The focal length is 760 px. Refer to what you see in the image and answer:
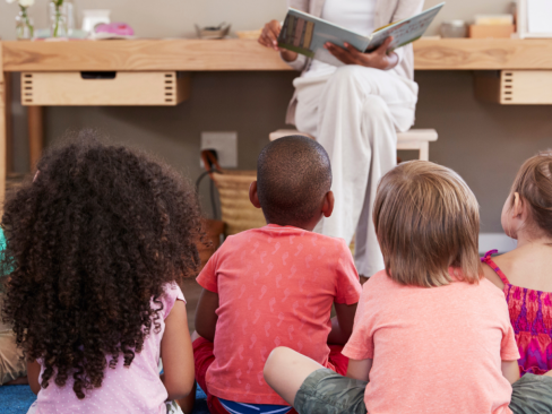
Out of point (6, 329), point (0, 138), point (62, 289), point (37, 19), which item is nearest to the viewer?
point (62, 289)

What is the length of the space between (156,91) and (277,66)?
0.40 m

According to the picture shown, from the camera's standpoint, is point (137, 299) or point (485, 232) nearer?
point (137, 299)

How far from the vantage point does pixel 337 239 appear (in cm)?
125

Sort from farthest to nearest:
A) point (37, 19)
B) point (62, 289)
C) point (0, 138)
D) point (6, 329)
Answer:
point (37, 19) > point (0, 138) > point (6, 329) > point (62, 289)

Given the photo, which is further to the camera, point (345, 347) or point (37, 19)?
point (37, 19)

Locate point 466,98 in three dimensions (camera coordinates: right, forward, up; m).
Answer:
(0.75, 3.02, 0.43)

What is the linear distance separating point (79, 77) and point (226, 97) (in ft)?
2.52

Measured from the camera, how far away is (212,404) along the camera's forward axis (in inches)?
51.5

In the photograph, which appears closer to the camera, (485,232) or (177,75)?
(177,75)

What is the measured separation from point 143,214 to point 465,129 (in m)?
2.23

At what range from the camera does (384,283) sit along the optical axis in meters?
1.10

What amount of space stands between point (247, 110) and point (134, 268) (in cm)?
212

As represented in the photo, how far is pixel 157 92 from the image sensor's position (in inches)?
97.7

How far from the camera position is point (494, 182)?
121 inches

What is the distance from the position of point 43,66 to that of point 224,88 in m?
0.85

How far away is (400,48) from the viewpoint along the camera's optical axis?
2326 millimetres

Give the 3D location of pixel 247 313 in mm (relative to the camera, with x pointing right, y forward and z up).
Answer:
(-47, 1227, -174)

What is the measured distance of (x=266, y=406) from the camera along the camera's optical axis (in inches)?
48.8

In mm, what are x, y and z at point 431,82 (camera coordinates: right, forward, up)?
(615, 3024, 493)

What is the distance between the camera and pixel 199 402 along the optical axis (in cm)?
142

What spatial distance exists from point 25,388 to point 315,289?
26.2 inches

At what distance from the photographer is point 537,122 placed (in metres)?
3.03
